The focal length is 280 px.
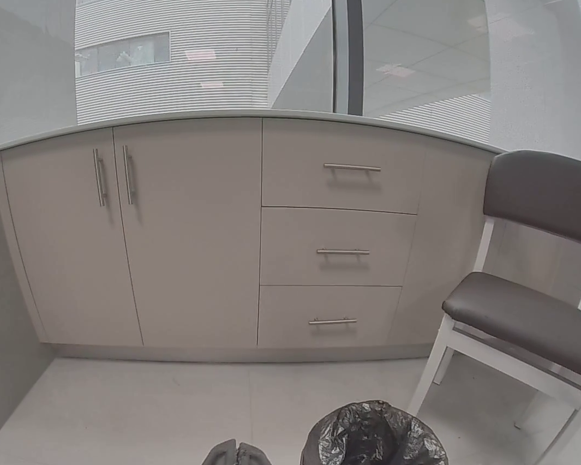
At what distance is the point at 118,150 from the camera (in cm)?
63.6

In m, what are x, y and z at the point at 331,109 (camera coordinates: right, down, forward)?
(0.186, -0.535, 1.234)

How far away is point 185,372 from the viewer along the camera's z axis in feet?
2.716

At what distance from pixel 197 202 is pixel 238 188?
112 millimetres

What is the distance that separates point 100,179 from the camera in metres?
0.635

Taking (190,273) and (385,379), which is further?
(385,379)

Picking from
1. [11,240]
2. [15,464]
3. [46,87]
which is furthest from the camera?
[46,87]

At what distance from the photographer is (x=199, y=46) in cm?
108.4

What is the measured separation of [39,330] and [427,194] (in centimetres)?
132.6

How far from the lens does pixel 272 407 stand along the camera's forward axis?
2.393 ft

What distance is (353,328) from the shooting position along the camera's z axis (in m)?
0.883

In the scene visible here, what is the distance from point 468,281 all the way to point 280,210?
500mm

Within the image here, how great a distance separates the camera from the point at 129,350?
828 millimetres

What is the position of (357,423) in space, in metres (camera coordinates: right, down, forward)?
(0.138, 0.336, 0.438)

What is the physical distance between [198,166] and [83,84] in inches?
36.50

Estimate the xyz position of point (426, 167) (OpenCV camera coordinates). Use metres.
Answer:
(0.381, -0.191, 0.787)

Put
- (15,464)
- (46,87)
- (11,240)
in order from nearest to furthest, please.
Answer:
(15,464) < (11,240) < (46,87)

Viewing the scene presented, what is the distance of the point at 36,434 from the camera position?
440mm

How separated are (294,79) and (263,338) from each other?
1.032 meters

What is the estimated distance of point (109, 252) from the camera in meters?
0.687

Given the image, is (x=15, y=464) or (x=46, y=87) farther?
(x=46, y=87)

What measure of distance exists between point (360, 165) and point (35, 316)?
1114 millimetres

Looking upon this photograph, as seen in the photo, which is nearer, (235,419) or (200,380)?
(235,419)
